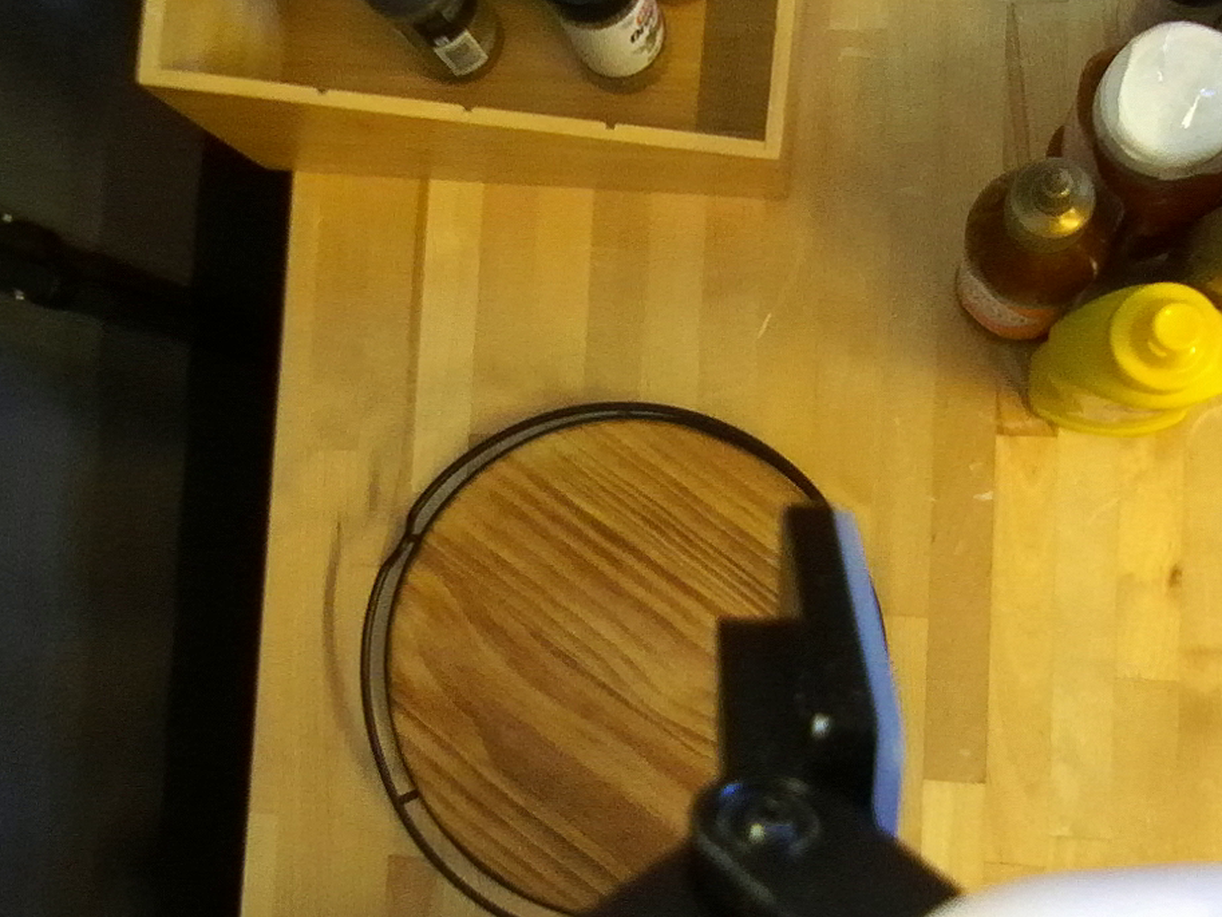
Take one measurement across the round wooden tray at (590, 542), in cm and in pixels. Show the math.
True size ≈ 24.1 cm
Edges: (461, 888), (651, 404)
Apparent size = √((651 - 461)² + (888 - 404)²) = 520 px
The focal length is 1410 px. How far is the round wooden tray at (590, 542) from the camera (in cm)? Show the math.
Depth = focal length · true size / apparent size = 1410 · 24.1 / 520 = 65.3 cm
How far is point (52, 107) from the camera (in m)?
0.787
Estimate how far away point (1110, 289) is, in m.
0.577
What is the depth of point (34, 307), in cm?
76.7
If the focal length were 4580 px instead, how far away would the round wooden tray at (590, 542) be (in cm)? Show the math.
Depth = focal length · true size / apparent size = 4580 · 24.1 / 520 = 212.3 cm
